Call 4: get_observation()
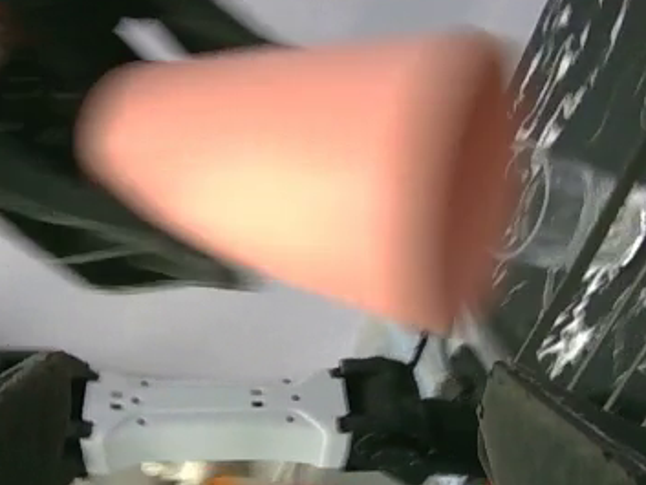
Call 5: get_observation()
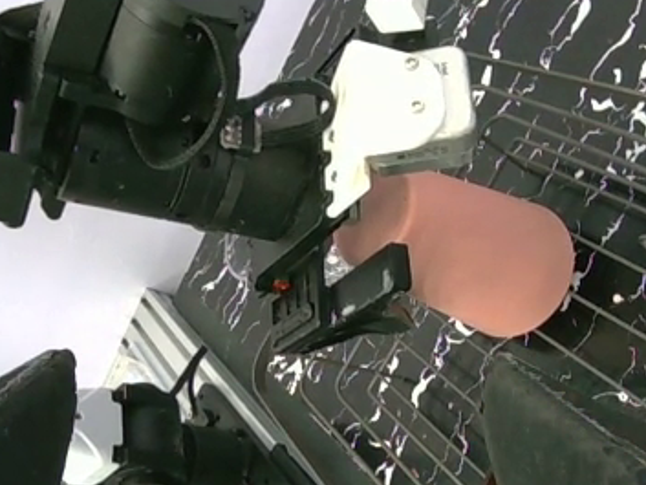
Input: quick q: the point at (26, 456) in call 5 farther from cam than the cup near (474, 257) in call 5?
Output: no
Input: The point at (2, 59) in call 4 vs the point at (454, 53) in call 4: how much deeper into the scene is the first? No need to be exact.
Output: 0.08 m
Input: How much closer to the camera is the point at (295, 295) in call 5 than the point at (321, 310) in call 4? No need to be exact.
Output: 0.54 m
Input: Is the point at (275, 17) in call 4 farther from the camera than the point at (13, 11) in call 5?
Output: yes
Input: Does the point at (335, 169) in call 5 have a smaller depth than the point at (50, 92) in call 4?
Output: no
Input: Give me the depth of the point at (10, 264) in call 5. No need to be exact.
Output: 0.78 m
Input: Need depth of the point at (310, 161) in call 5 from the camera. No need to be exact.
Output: 0.33 m
